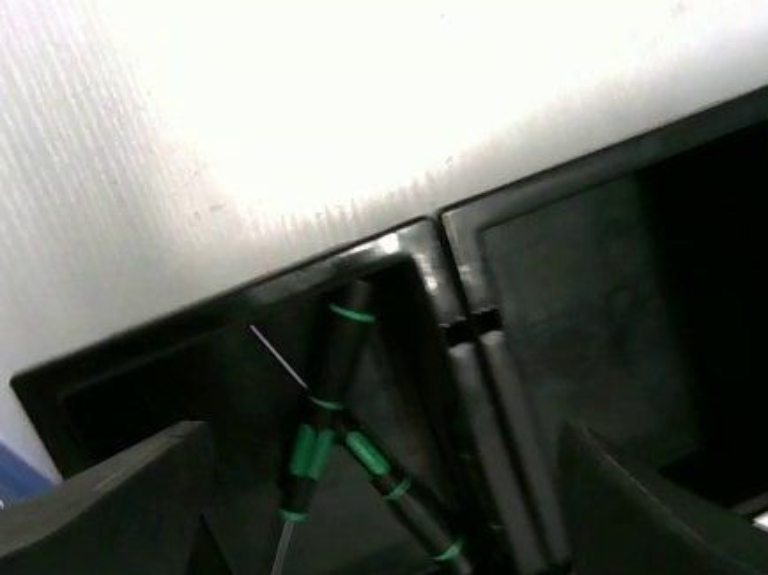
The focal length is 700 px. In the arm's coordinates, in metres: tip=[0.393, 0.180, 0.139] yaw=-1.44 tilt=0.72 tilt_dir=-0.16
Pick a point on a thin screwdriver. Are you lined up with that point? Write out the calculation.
Thin screwdriver: pixel (413, 503)
Going straight down, the gripper lands at: (318, 345)
Error right in the picture ≈ 0.038 m
Error up in the picture ≈ -0.067 m
Picture right, in the arm's axes = (cos(yaw), sin(yaw)) = (cos(-1.44), sin(-1.44)) = (0.130, -0.991)
Picture up, in the arm's axes = (-sin(yaw), cos(yaw)) = (0.991, 0.130)
Move = error right × picture right + error up × picture up = 0.038 × (0.130, -0.991) + (-0.067) × (0.991, 0.130) = (-0.061, -0.046) m
New position = tip + move = (0.393, 0.180) + (-0.061, -0.046) = (0.332, 0.134) m
Length of the move = √((-0.061)² + (-0.046)²) = 0.076 m
Lined up (within 0.02 m)? 0.076 ≥ 0.02, so no
